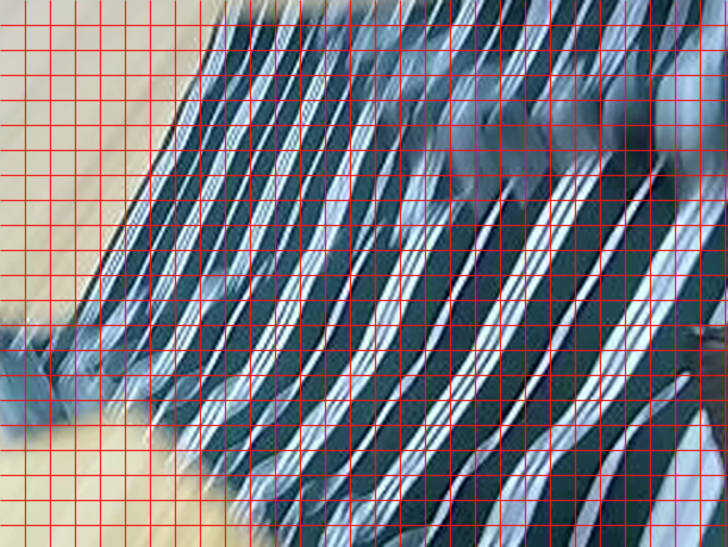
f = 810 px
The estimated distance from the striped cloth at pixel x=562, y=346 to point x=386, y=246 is seven centimetres.
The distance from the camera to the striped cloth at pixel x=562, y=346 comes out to twenty-three centimetres.
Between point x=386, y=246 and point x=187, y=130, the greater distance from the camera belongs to point x=187, y=130.
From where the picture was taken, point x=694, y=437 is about twenty centimetres away.
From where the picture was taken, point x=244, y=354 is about twenty-eight centimetres away.
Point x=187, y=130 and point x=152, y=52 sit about ten centimetres from each other.
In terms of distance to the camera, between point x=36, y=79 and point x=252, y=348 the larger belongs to point x=36, y=79.
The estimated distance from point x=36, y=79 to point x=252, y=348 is thirty-two centimetres.
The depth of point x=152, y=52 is forty-six centimetres.
